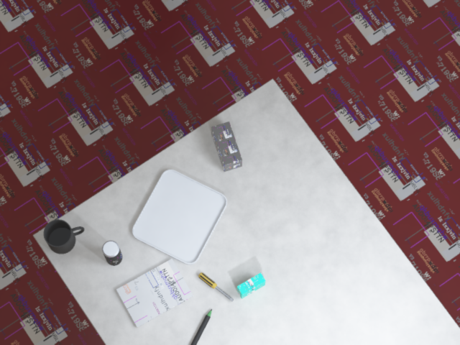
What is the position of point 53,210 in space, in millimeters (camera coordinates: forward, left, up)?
(4624, 677, -148)

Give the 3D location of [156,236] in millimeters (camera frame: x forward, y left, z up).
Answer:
(3834, 234, -205)

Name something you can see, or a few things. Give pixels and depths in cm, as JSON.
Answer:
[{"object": "book", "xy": [154, 292], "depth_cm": 377.6}, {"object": "mug", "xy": [60, 236], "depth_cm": 383.2}]

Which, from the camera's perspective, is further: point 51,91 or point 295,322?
point 51,91

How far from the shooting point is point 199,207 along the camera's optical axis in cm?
386.2

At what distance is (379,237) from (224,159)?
55.1cm

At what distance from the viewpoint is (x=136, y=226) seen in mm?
3844

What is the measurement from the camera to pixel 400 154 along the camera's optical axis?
4.697 m

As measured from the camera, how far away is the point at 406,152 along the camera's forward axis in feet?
15.418

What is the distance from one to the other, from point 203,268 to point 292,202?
360 millimetres

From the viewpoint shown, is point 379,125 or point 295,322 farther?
point 379,125

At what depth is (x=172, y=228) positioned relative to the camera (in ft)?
12.605

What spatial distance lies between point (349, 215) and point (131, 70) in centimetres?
132.4

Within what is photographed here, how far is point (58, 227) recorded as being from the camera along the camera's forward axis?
150.83 inches

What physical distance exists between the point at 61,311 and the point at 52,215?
0.372 m

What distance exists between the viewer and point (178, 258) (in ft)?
12.517

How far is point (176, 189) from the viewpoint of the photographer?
3879 millimetres
